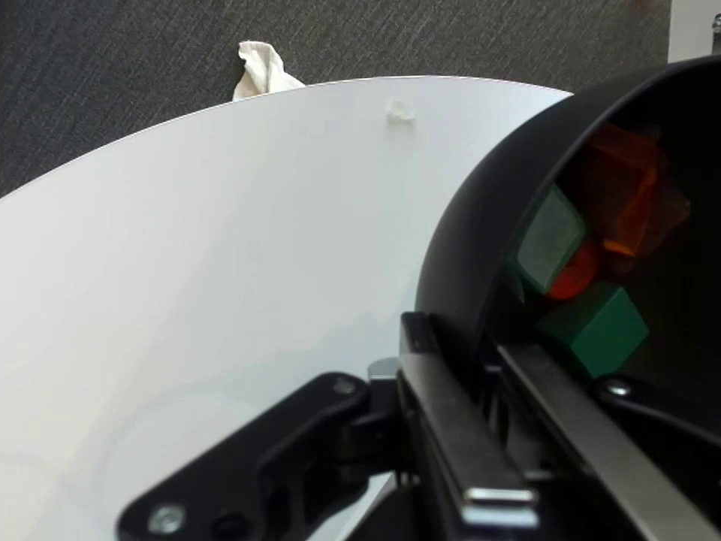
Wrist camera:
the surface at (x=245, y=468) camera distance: 0.098 meters.
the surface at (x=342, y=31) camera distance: 1.039 meters.
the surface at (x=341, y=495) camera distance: 0.125 meters.
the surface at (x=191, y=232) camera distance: 0.312 meters.
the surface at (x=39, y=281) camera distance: 0.299 meters.
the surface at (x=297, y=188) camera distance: 0.320 meters.
